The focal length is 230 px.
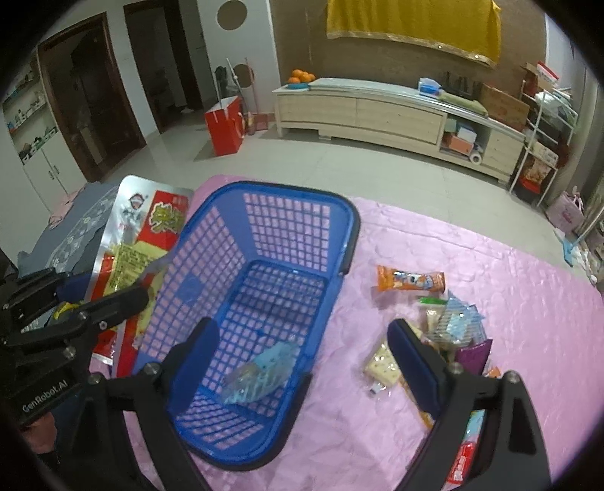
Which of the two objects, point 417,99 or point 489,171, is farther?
point 489,171

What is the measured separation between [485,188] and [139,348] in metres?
1.671

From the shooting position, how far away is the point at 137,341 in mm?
116

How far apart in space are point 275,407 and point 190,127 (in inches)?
111.34

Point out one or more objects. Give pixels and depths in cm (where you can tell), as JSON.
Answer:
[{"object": "orange snack stick", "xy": [410, 281], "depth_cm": 27.7}, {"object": "pink cloth", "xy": [510, 302]}]

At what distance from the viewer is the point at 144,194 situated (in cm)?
13.1

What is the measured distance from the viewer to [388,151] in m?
1.338

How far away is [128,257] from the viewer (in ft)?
0.404

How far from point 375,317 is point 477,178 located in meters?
1.502

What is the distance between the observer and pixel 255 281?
13.06 inches

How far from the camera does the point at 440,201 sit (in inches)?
40.79

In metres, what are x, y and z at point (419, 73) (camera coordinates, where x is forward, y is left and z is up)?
(1.068, -0.807, 1.270)

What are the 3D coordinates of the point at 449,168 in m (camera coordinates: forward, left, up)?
(1.211, -0.958, 0.578)

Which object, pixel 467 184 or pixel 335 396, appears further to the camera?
pixel 467 184

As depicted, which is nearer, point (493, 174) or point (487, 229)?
point (487, 229)

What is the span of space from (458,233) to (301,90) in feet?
4.540

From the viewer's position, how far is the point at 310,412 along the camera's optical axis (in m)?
0.219

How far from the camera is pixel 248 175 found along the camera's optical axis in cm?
129.3
